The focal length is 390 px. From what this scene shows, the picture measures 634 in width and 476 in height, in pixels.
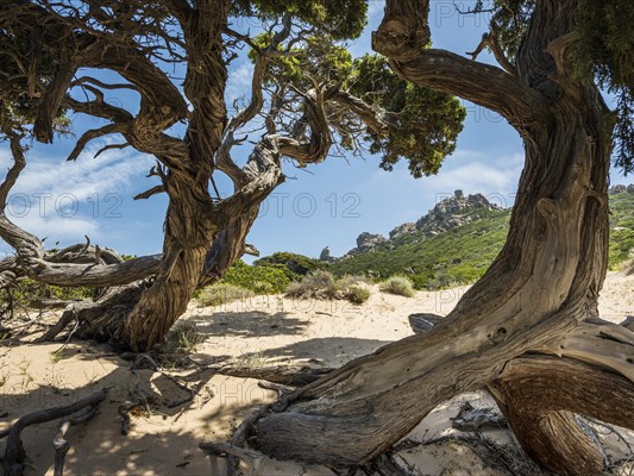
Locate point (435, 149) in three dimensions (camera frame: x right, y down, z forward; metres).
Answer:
(2.50, -1.86, 8.20)

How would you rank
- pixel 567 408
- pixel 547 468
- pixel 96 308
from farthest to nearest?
1. pixel 96 308
2. pixel 547 468
3. pixel 567 408

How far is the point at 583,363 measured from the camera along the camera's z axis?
111 inches

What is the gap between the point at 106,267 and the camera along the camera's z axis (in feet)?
18.2

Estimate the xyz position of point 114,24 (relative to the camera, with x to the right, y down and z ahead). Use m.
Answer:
(-2.10, -2.21, 4.02)

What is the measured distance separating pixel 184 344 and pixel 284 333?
248 cm

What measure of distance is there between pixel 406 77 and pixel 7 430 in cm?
418

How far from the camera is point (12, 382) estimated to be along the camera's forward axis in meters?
3.75

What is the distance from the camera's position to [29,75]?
3306 millimetres

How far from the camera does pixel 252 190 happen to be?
16.2 feet

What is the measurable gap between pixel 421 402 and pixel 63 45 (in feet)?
14.2

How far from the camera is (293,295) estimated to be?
11.1 meters

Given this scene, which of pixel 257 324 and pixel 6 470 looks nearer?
pixel 6 470

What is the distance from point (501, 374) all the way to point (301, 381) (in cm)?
194

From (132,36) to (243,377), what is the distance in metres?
3.71

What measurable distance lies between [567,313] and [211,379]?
3330 millimetres

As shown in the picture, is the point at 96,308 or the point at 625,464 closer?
the point at 625,464

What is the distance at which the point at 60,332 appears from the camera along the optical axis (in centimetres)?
531

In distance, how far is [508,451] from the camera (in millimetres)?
3652

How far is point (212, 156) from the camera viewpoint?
460 centimetres

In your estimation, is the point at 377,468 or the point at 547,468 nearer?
the point at 377,468

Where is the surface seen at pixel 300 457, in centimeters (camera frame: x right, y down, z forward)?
(-12, 163, 289)

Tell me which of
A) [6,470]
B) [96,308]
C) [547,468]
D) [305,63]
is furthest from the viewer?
[305,63]
